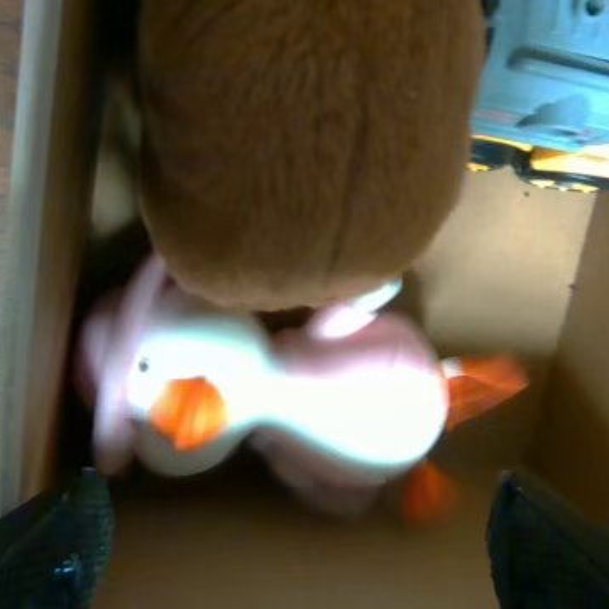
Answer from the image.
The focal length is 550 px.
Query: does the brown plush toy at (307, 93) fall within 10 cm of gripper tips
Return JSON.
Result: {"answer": true}
